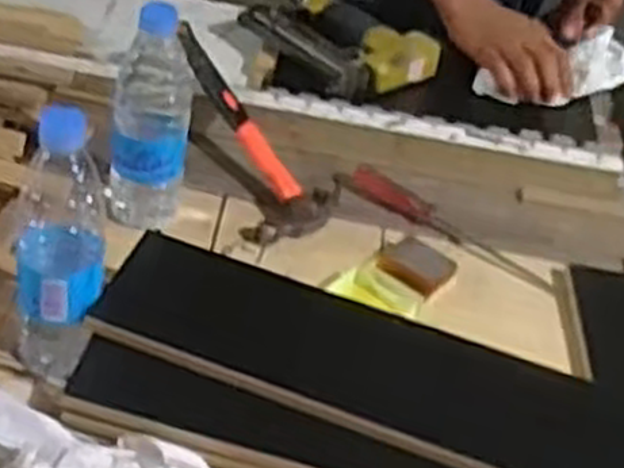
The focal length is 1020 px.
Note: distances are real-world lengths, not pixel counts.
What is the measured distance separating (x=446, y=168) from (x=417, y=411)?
28.9cm

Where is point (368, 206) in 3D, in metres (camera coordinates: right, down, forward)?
(0.051, -0.026, 0.965)

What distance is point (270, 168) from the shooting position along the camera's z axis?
95.7cm

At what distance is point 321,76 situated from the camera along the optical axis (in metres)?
1.04

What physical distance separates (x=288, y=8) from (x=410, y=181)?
10.07 inches

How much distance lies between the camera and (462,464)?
82.1 centimetres

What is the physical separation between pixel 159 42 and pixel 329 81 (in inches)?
10.37

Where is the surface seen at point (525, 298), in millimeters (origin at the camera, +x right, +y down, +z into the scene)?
(184, 56, 927)

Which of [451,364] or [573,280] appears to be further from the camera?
[573,280]

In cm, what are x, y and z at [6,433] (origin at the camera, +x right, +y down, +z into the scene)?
(-20.2, 13.2, 66.4)

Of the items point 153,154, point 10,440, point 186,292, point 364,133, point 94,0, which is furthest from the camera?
point 94,0

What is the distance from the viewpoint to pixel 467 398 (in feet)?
2.72

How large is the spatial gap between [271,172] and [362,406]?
0.813 feet

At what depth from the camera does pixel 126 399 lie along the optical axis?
0.74 metres

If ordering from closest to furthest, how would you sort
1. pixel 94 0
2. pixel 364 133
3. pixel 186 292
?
pixel 186 292 < pixel 364 133 < pixel 94 0

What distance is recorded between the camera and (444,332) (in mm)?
848

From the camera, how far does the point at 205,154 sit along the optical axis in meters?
0.99

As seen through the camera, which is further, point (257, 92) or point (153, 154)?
point (257, 92)

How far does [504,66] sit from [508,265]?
9.30 inches

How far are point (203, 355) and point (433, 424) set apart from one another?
19.0cm

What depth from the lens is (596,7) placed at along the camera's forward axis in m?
1.20

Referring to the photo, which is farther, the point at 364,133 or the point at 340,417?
the point at 364,133

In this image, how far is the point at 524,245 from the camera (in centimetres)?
103.5
